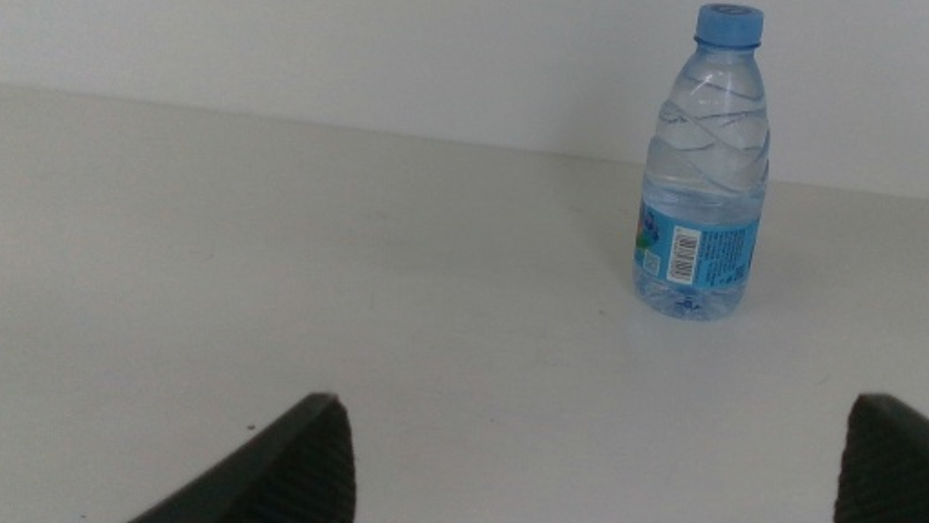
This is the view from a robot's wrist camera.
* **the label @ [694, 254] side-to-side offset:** right 7 cm
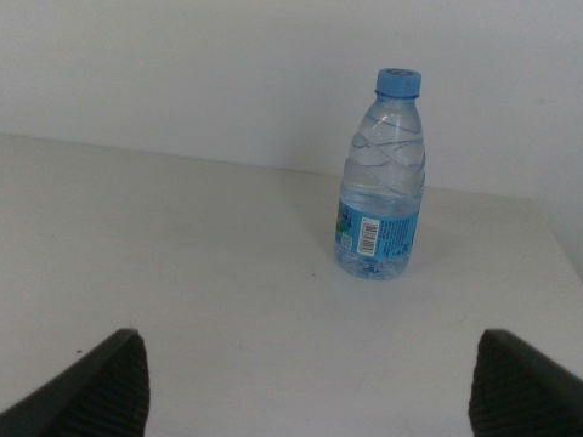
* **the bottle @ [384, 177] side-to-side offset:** right 7 cm
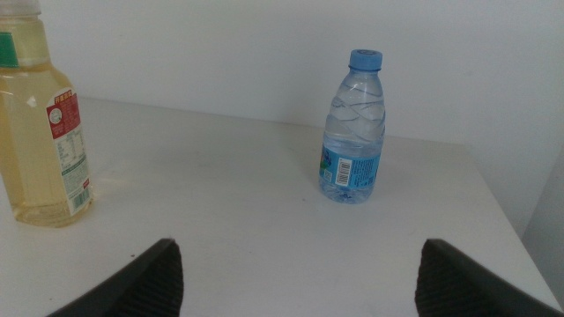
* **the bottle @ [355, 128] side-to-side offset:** right 7 cm
